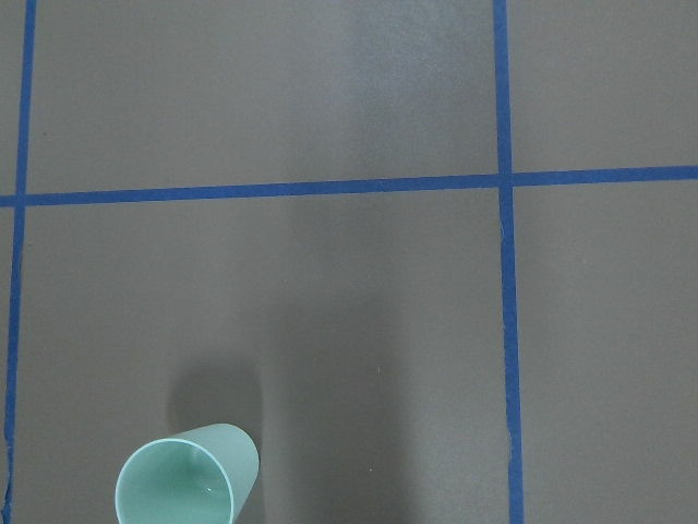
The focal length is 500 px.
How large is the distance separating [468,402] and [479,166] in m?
0.178

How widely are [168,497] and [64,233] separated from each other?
232mm

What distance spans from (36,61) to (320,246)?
0.304 metres

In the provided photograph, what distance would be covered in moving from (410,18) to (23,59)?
34.0 cm

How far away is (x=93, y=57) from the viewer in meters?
0.434

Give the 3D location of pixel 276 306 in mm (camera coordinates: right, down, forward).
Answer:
(-57, 36, 397)

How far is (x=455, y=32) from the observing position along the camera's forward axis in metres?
0.394

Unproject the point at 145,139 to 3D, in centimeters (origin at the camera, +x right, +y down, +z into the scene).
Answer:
(-17.1, -10.1, 42.2)

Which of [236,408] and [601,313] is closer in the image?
[601,313]

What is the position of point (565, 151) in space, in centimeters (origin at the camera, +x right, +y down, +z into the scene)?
(16.2, -8.2, 37.7)

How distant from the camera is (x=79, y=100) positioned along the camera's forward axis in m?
0.433

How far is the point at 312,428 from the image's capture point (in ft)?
1.265

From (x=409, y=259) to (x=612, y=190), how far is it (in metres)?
0.157

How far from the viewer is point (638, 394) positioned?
358 millimetres

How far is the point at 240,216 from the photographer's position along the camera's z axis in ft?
1.332

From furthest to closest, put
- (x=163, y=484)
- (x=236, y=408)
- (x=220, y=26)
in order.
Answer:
1. (x=220, y=26)
2. (x=236, y=408)
3. (x=163, y=484)

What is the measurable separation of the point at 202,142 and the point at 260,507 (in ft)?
0.960

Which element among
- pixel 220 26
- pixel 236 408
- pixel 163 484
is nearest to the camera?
pixel 163 484

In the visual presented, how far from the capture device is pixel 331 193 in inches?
15.67

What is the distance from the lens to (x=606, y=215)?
370mm

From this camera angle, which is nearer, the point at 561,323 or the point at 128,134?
the point at 561,323

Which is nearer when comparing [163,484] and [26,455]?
[163,484]

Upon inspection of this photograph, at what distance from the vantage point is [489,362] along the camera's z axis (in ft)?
1.223
